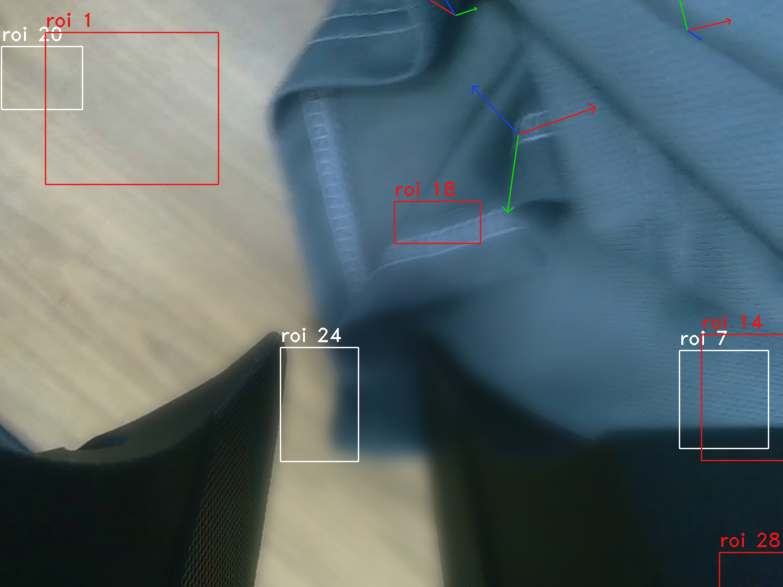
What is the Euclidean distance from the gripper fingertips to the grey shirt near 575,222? roughly 7.0 centimeters
